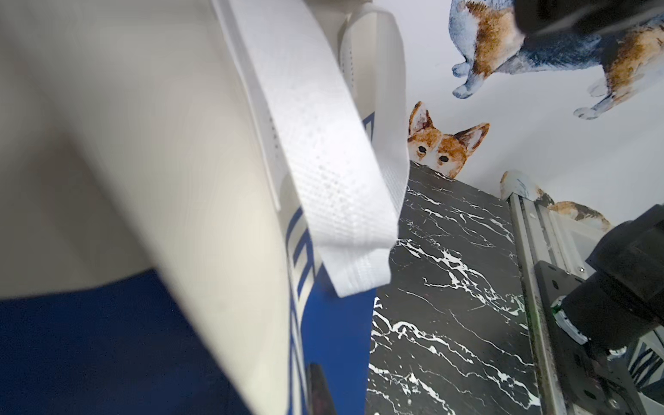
[INFO] pixel (457, 112) or pixel (459, 329) in front: pixel (459, 329)
[INFO] depth at pixel (477, 135) (meters): 0.598
[INFO] pixel (519, 386) camera distance (meters): 0.292
[INFO] pixel (481, 188) range from camera (meters): 0.640
[INFO] pixel (457, 112) → pixel (477, 135) length (meters): 0.060
[INFO] depth of pixel (570, 336) (meters): 0.348
